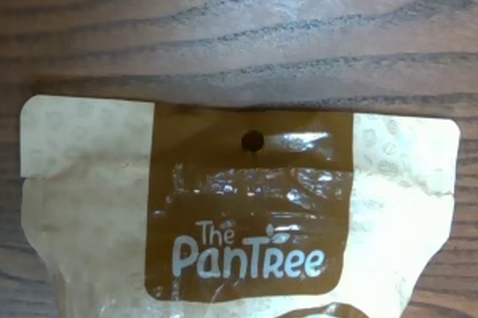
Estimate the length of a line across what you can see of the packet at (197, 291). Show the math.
Actual span ≈ 13.3 cm
Edges: (55, 285), (406, 300)
Apparent span = √((406 - 55)² + (300 - 285)²) = 351 px
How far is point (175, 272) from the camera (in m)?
0.173
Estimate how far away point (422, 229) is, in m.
0.192
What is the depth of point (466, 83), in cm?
19.5
